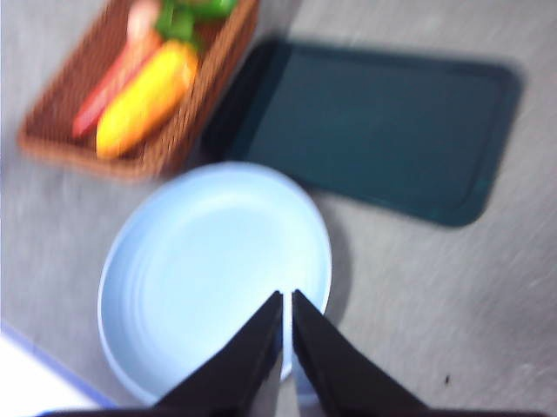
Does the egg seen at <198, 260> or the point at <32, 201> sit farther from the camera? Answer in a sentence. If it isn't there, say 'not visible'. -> not visible
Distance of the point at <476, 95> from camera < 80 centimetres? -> yes
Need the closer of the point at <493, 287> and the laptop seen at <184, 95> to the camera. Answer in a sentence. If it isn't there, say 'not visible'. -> not visible
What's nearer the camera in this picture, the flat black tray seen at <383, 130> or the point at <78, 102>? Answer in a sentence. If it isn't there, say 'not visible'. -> That would be the flat black tray seen at <383, 130>.
